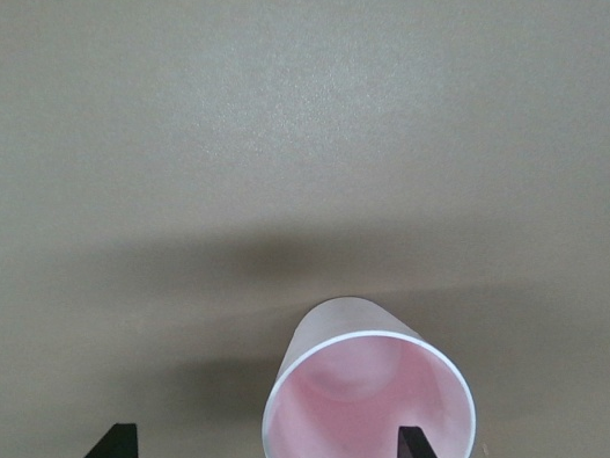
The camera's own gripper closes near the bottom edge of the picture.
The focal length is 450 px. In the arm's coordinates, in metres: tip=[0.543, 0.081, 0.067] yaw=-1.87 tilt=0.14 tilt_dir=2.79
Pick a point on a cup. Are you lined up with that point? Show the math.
Cup: pixel (369, 430)
Where the gripper would land: (269, 436)
Error right in the picture ≈ 0.044 m
Error up in the picture ≈ -0.026 m
Picture right, in the arm's axes = (cos(yaw), sin(yaw)) = (cos(-1.87), sin(-1.87)) = (-0.295, -0.956)
Picture up, in the arm's axes = (-sin(yaw), cos(yaw)) = (0.956, -0.295)
Move = error right · picture right + error up · picture up = 0.044 · (-0.295, -0.956) + (-0.026) · (0.956, -0.295) = (-0.038, -0.034) m
Goal = tip + move = (0.543, 0.081) + (-0.038, -0.034) = (0.505, 0.047) m
Length of the move = √((-0.038)² + (-0.034)²) = 0.051 m
Lined up (within 0.02 m)? 0.051 ≥ 0.02, so no
